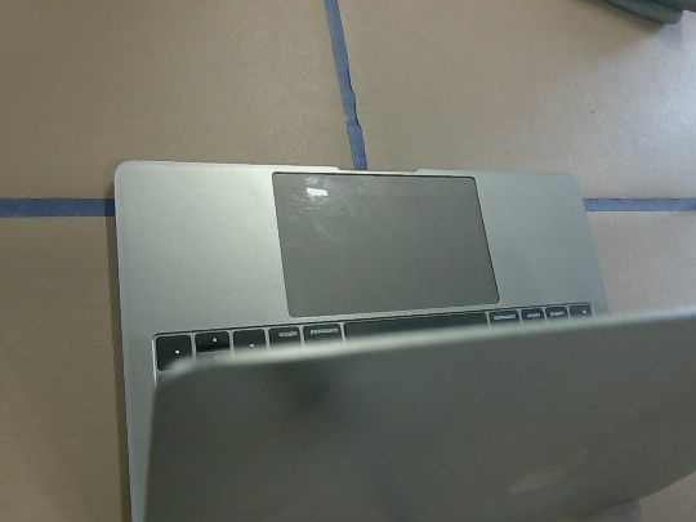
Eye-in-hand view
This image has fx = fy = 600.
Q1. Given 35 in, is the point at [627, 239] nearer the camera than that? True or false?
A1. true

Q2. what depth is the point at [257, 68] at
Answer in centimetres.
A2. About 37.1 cm.

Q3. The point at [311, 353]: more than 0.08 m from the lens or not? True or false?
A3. true

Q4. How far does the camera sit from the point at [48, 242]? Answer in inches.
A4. The depth is 11.6 in.

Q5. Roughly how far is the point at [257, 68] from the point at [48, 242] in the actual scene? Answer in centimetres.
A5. About 16.2 cm.

